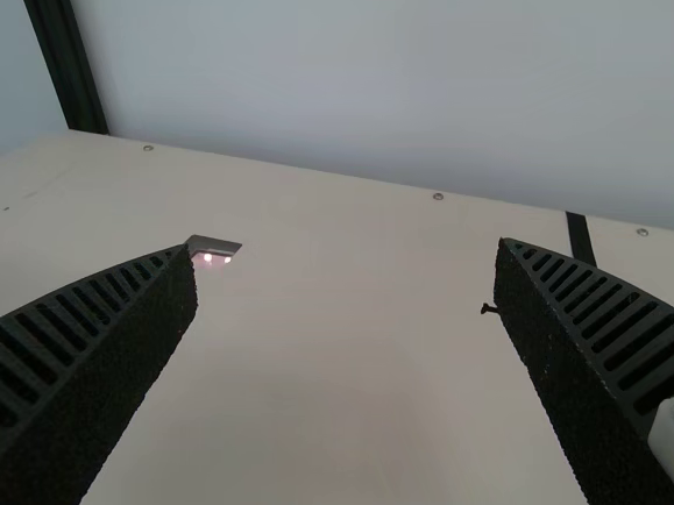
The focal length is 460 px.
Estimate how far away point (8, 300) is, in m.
0.42
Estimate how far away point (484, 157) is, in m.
0.64
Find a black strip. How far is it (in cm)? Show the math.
Pixel: (58, 50)
Edges: (47, 62), (84, 50)
Apparent span = √((84 - 47)² + (62 - 50)²) = 39 px
Physical span ≈ 5.9 cm
Distance from the camera = focal length × physical span / apparent span = 460 × 5.9 / 39 = 69.6 cm
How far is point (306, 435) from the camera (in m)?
0.33
